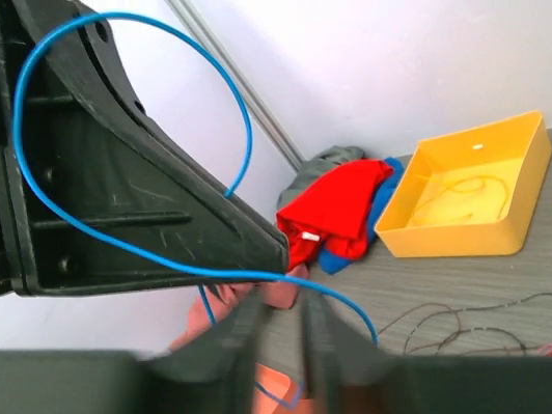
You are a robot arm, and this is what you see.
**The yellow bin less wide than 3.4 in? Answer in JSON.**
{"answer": false}

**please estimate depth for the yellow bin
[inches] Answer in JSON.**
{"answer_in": 19.6}

